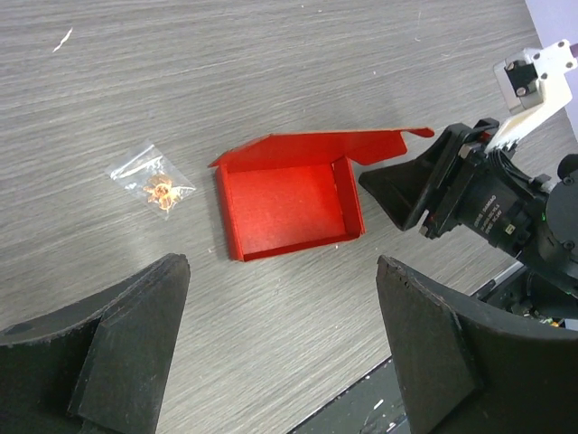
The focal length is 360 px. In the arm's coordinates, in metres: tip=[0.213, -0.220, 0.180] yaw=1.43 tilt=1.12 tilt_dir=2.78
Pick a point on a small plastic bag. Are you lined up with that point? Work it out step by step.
Small plastic bag: at (143, 171)
Going straight down, the gripper lands at: (201, 275)
Gap right in the image ≈ -0.051 m
Gap up in the image ≈ 0.083 m
Image right, in the arm's axes = (cos(yaw), sin(yaw)) = (cos(1.43), sin(1.43)) = (0.140, 0.990)
Image up, in the arm's axes = (-sin(yaw), cos(yaw)) = (-0.990, 0.140)
Move = gap right · image right + gap up · image up = -0.051 · (0.140, 0.990) + 0.083 · (-0.990, 0.140) = (-0.089, -0.039) m
Goal = tip + move = (0.213, -0.220) + (-0.089, -0.039) = (0.124, -0.259) m
Distance to move = √((-0.089)² + (-0.039)²) = 0.097 m
Lined up (within 0.02 m)? 0.097 ≥ 0.02, so no
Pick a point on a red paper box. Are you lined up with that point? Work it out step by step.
Red paper box: at (287, 190)
Going straight down, the gripper lands at: (201, 275)
Gap right in the image ≈ 0.078 m
Gap up in the image ≈ 0.082 m
Image right, in the arm's axes = (cos(yaw), sin(yaw)) = (cos(1.43), sin(1.43)) = (0.140, 0.990)
Image up, in the arm's axes = (-sin(yaw), cos(yaw)) = (-0.990, 0.140)
Move = gap right · image right + gap up · image up = 0.078 · (0.140, 0.990) + 0.082 · (-0.990, 0.140) = (-0.070, 0.089) m
Goal = tip + move = (0.213, -0.220) + (-0.070, 0.089) = (0.143, -0.131) m
Distance to move = √((-0.070)² + 0.089²) = 0.113 m
Lined up (within 0.02 m)? 0.113 ≥ 0.02, so no
